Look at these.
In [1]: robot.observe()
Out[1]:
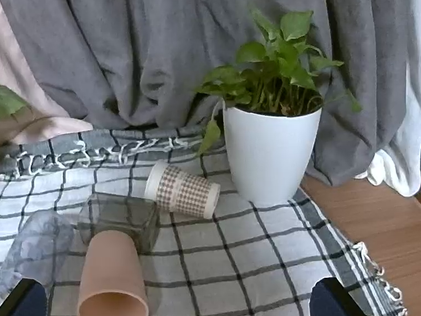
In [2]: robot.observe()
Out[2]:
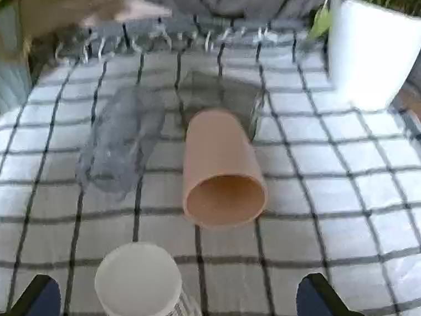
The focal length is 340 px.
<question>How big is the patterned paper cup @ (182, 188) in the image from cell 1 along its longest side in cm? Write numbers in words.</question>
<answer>ten centimetres</answer>
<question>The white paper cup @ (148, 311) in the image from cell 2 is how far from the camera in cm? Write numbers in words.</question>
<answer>eighteen centimetres</answer>
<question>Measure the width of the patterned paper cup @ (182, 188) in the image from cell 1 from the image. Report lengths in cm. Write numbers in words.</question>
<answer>six centimetres</answer>
